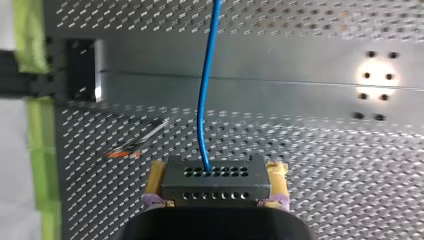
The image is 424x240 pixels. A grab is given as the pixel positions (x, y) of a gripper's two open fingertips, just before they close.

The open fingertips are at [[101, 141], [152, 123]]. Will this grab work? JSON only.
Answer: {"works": false, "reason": "slips"}

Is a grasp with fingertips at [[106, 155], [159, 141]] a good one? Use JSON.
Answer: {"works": true}

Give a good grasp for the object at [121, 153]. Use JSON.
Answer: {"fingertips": [[131, 135], [132, 157]]}

